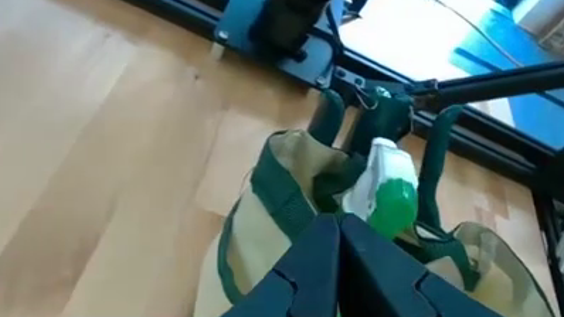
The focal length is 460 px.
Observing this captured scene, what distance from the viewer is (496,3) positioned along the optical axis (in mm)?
3257

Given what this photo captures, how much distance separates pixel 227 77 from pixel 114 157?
0.483 ft

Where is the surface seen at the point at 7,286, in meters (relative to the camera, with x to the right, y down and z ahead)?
(-0.160, 0.075, 0.270)

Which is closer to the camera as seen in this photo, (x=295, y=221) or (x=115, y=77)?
(x=295, y=221)

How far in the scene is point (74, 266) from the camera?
291 millimetres

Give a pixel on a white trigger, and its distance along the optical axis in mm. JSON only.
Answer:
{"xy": [380, 188], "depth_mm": 175}

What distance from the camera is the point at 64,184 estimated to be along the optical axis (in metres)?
0.32

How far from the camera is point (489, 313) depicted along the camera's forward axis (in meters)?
0.06

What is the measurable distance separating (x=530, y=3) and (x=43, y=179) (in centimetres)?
348.9

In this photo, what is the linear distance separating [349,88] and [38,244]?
321 millimetres

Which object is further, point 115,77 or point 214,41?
point 214,41

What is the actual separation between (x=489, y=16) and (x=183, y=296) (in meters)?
3.32

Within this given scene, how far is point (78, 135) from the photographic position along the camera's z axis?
34.6 centimetres

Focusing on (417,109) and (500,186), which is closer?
(417,109)

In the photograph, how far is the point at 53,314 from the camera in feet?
0.89

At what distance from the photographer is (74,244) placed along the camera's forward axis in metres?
0.30

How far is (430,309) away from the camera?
62 millimetres

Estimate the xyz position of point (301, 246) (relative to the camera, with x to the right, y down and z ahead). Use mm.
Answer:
(4, 16, 85)
